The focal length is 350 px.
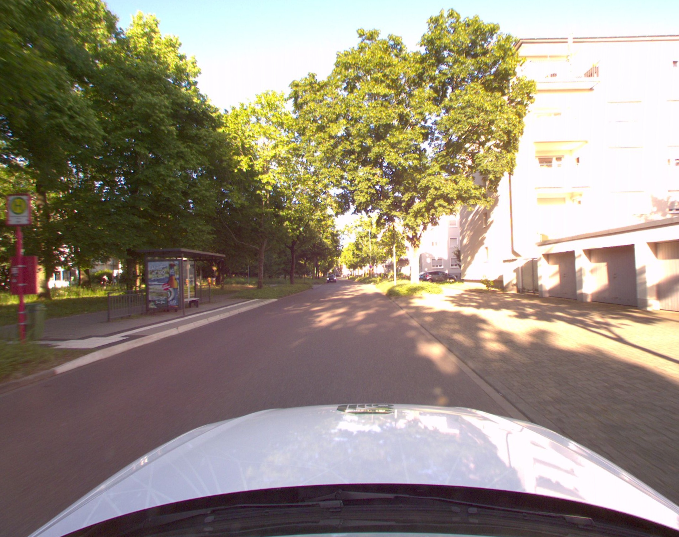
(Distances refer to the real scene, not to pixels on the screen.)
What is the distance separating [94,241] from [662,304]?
2127 cm

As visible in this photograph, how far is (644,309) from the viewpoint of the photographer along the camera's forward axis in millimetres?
9256

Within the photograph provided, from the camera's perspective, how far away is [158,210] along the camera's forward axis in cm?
2121

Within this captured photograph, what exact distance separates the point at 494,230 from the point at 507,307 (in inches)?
589

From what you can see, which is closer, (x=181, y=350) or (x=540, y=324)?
(x=181, y=350)

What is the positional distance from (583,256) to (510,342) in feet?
27.1

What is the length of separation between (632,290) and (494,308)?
4.11m

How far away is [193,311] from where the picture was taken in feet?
43.9

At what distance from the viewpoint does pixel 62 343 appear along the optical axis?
795 cm

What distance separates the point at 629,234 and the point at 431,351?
326 inches

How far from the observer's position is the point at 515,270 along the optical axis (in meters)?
19.4

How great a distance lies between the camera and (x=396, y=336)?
26.5ft

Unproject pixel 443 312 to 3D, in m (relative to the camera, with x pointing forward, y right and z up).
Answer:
(11.98, 3.68, -1.52)

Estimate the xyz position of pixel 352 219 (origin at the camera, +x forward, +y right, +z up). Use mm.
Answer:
(68369, 2823, 9566)

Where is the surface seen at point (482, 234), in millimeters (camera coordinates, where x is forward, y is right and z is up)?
(27637, 11689, 2723)

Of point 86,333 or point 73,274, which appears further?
point 73,274

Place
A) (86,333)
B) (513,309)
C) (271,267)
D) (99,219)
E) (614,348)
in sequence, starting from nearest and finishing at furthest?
(614,348)
(86,333)
(513,309)
(99,219)
(271,267)

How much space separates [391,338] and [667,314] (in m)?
7.17

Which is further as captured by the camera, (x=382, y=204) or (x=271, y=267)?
(x=271, y=267)

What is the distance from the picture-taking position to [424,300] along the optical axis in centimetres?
1660

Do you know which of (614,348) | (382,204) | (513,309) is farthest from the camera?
(382,204)

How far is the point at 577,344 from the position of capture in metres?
6.08

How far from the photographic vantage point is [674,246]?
8833 mm
